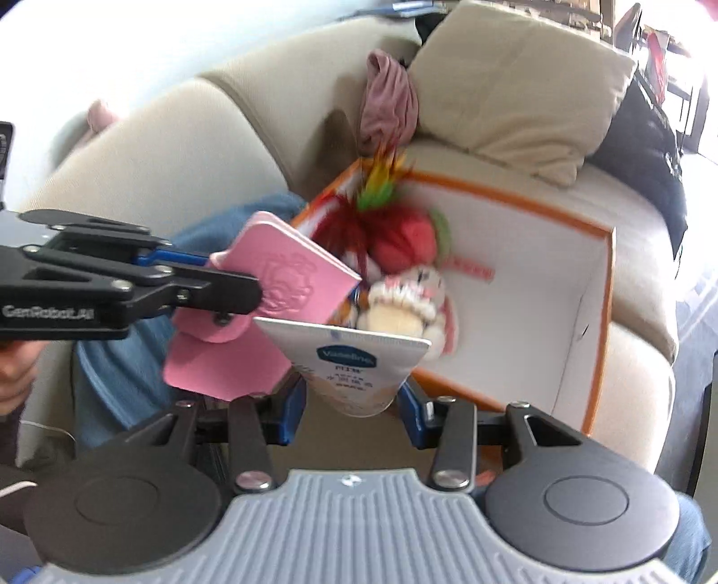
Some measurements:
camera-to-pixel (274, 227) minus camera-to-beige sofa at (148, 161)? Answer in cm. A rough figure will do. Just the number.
-22

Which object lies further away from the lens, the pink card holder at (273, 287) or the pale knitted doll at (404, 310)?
pale knitted doll

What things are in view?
A beige sofa with cushions, a white box with orange edges holding soft toys, a pink item, a white tube, blue denim and two grippers are in view.

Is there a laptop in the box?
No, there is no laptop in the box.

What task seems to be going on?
Someone seems to be using hand-held grippers to handle small items and perhaps put them in a box on a sofa.

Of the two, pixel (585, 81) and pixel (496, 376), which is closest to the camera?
pixel (496, 376)

